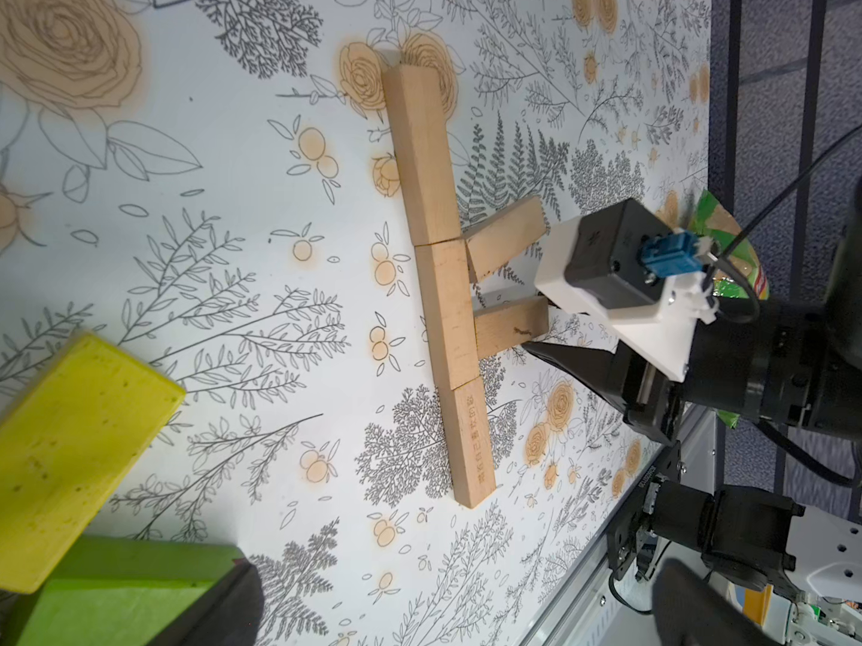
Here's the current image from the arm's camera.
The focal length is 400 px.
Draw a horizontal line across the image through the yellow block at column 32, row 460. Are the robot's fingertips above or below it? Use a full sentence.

In the image, the robot's fingertips are below the yellow block at column 32, row 460.

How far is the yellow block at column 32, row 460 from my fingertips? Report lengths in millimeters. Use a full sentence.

The yellow block at column 32, row 460 sits 108 mm from the gripper's fingertips.

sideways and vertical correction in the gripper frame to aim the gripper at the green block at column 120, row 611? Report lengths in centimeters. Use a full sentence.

The alignment correction needed for the green block at column 120, row 611 in the end effector's frame is 10 cm to the left and 3 cm down.

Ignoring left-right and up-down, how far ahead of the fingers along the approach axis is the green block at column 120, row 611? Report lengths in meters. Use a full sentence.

For the fingertips to be even with the green block at column 120, row 611, the arm must advance 0.01 m.

